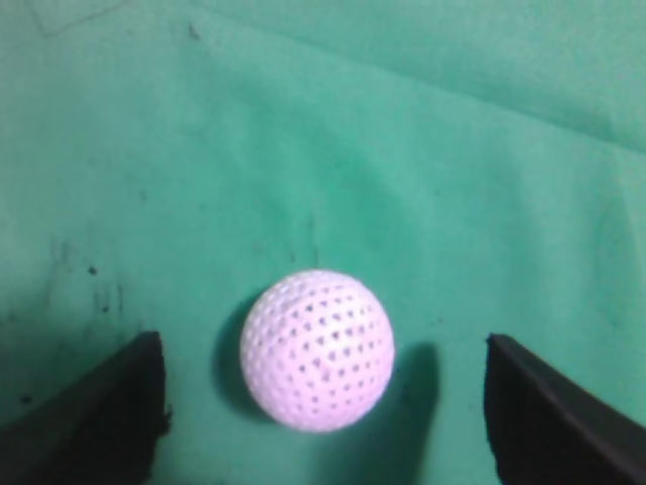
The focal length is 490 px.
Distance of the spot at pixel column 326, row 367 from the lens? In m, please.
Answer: 0.121
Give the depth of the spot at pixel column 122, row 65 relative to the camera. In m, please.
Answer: 0.151
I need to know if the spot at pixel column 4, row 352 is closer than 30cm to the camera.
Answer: yes
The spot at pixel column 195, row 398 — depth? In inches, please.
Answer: 6.4
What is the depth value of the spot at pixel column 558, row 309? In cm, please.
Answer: 15.5
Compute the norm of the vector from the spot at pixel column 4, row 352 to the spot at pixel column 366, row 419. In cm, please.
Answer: 11.9
